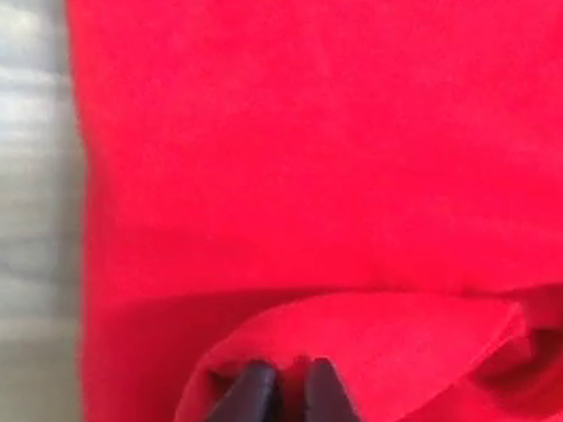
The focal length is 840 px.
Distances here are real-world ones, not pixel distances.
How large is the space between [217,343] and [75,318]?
3.5 cm

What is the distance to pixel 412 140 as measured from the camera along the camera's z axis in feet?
0.717

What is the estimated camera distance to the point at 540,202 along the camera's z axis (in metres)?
0.229

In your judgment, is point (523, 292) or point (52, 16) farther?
point (523, 292)

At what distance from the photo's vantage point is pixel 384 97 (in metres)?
0.216

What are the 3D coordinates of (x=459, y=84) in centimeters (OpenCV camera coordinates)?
(4.7, -3.3, 22.3)

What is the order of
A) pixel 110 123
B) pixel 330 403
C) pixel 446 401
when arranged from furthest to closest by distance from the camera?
pixel 446 401 > pixel 110 123 > pixel 330 403

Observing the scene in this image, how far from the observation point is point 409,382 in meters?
0.201

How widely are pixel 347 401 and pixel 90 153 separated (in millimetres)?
99

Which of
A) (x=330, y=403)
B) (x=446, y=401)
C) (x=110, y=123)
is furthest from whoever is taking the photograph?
(x=446, y=401)

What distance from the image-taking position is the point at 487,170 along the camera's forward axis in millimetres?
224

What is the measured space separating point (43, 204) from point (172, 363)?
48mm

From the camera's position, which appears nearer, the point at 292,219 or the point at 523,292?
the point at 292,219

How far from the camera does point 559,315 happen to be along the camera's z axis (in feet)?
0.763

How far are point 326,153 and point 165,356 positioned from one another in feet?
0.206

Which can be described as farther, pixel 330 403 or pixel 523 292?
pixel 523 292

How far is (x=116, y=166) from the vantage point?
0.190m

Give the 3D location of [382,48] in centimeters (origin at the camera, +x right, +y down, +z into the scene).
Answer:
(2.6, -4.1, 21.7)

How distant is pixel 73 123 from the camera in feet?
0.659

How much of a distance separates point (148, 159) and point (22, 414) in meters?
0.067

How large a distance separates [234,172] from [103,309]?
44mm

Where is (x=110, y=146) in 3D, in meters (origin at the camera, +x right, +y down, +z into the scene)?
(-0.038, -0.014, 0.190)

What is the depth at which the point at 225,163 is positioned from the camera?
19.9 centimetres
